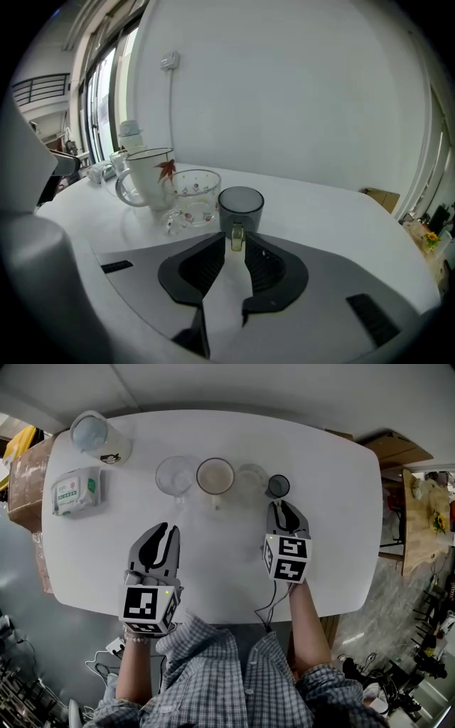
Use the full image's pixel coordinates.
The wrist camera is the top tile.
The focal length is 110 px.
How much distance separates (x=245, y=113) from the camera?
37.2 cm

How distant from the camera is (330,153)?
0.351 metres

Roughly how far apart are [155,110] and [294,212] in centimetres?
71.9

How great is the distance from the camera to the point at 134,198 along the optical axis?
0.593ft

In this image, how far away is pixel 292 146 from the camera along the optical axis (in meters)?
0.382

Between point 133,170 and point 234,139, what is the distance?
37.5cm

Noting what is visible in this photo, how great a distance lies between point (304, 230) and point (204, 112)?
506 mm

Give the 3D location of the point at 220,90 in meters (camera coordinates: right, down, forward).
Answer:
(-0.045, -0.359, 0.353)

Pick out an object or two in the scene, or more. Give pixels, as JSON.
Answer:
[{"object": "grey cup", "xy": [241, 206]}, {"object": "patterned cup", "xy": [192, 192]}]

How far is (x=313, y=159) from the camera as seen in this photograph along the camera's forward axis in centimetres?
38.0

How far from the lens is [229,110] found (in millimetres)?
381

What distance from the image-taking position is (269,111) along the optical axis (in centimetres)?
34.9

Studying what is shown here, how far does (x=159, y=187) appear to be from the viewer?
14.3 cm

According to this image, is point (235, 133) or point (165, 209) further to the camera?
point (235, 133)

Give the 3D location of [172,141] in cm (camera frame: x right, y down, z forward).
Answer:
(-30.2, -20.0, 49.3)

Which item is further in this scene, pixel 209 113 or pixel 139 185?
pixel 209 113

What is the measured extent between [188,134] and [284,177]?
0.475 meters

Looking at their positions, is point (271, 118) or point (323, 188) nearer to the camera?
point (323, 188)
